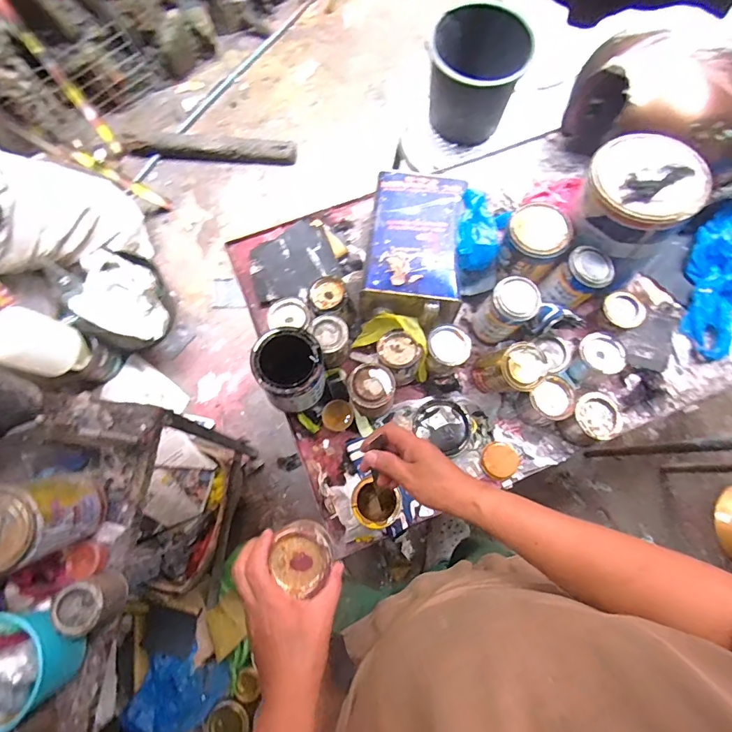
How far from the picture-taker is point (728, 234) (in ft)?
2.511

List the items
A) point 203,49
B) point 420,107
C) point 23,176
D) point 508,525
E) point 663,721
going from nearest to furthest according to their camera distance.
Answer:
1. point 663,721
2. point 508,525
3. point 23,176
4. point 420,107
5. point 203,49

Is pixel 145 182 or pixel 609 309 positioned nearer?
pixel 609 309

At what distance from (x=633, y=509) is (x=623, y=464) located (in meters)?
0.132

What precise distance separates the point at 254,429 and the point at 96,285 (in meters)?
0.618

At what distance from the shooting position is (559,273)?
2.345 ft

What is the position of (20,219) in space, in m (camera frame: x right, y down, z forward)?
(-0.902, -0.382, 1.139)

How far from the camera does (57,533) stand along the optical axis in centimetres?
57.3

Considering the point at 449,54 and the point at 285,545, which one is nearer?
the point at 285,545

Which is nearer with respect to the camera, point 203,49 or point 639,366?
point 639,366

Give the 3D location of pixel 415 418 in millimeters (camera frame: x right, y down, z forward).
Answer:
(84, 89, 735)

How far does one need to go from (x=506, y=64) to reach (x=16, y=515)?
123.0cm

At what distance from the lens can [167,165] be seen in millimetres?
1638

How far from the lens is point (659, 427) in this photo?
1411mm

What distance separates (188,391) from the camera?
144.7cm

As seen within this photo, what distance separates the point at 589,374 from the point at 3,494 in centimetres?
88.2

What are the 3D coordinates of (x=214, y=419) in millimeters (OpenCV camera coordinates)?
(-484, 171, 1397)

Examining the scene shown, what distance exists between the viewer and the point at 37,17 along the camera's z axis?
1.416 metres

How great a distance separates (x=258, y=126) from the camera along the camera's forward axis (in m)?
1.692

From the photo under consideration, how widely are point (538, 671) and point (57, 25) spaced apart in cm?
212.2

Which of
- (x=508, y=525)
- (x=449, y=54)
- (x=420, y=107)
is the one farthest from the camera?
(x=420, y=107)

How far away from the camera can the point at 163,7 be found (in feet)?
5.109

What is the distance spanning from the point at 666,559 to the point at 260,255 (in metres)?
0.730
